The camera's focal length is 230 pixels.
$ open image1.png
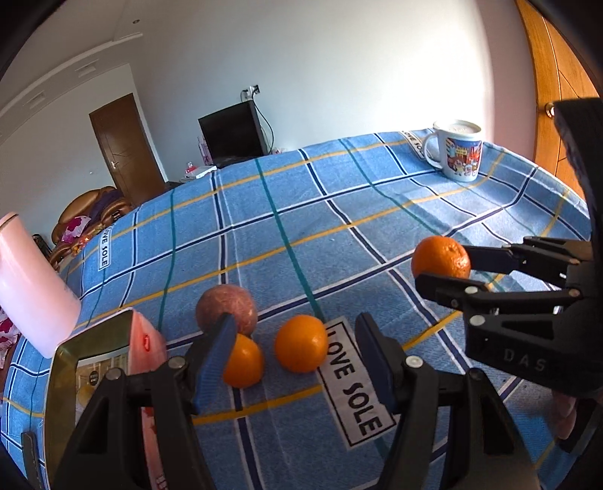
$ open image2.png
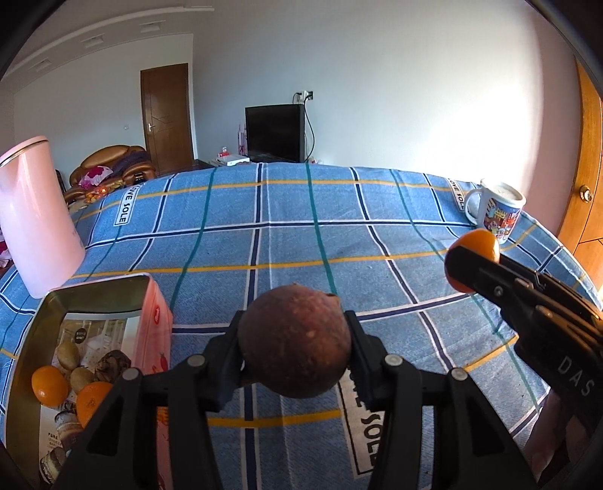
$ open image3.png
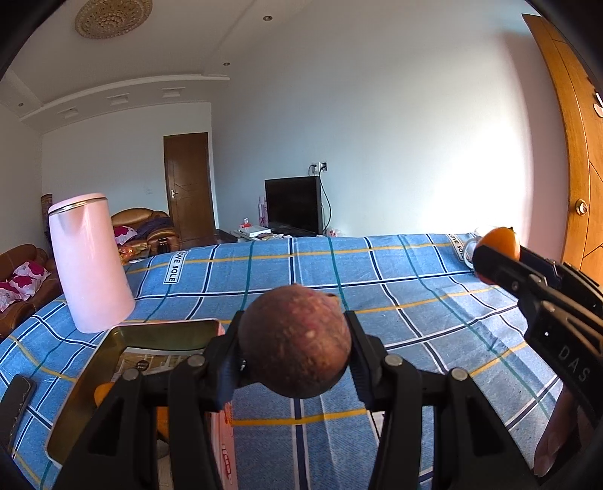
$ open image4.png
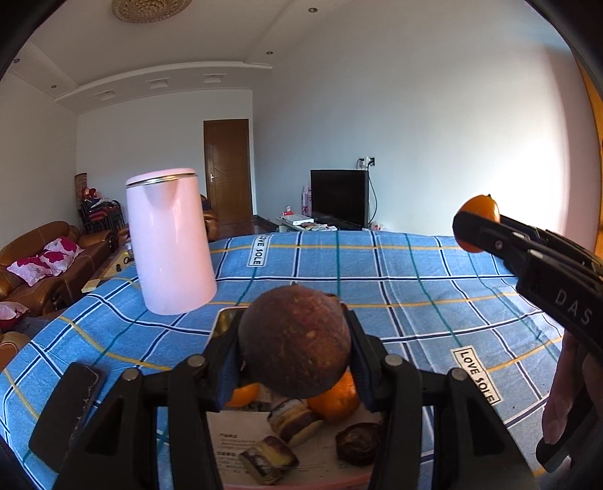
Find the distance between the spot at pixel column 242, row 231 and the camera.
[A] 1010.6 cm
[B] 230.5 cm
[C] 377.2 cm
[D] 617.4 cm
C
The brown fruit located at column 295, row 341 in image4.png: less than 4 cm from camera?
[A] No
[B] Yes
A
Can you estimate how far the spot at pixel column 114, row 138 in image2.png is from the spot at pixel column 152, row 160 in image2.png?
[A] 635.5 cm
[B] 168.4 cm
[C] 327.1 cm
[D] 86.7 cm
D
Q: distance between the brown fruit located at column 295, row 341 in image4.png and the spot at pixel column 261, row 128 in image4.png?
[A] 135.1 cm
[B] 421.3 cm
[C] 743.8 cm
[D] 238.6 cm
B
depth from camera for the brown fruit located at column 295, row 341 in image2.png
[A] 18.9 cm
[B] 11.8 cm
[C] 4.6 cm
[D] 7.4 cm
D
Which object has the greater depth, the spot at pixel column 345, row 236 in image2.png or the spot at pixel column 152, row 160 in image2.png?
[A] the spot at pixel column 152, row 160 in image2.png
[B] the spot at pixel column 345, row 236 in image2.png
A
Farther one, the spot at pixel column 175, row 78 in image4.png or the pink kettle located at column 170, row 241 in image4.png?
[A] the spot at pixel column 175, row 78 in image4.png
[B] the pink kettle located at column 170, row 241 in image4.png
A
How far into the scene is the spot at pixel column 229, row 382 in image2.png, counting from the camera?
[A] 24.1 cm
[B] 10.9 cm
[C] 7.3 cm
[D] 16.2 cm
C
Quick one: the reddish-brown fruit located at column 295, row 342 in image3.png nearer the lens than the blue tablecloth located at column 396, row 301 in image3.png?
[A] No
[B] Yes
B
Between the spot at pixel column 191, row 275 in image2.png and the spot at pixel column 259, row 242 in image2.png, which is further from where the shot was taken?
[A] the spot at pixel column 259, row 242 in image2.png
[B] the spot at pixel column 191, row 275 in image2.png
A
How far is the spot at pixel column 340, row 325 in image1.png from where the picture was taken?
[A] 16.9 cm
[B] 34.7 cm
A
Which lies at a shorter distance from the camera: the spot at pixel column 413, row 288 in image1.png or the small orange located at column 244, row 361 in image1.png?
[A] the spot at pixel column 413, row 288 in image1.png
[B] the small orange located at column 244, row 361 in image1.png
B
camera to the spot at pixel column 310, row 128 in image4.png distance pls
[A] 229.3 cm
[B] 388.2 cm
A
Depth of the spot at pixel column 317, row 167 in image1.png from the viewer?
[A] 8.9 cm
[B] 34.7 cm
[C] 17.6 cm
B
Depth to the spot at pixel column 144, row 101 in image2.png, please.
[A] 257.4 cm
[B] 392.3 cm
A
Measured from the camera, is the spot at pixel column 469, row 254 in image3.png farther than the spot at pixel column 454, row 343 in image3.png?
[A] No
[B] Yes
B
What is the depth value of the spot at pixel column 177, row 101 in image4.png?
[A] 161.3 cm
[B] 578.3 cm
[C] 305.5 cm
C
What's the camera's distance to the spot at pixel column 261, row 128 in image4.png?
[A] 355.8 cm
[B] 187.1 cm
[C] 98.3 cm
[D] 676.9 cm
A
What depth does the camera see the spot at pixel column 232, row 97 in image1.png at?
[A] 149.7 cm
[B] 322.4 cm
A
